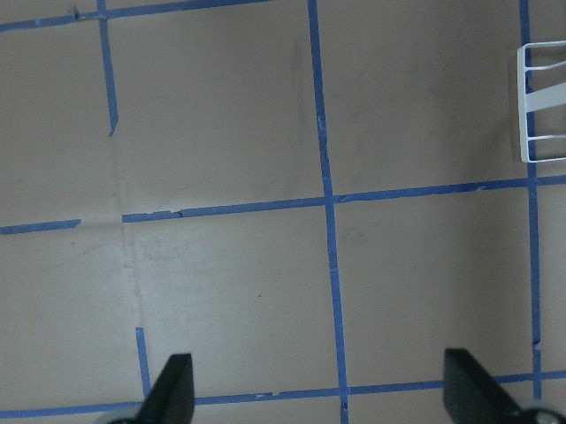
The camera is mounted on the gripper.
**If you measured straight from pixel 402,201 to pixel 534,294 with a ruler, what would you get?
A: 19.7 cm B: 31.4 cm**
A

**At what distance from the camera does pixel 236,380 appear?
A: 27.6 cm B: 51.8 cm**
B

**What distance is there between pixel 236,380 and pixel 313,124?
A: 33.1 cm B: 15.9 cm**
A

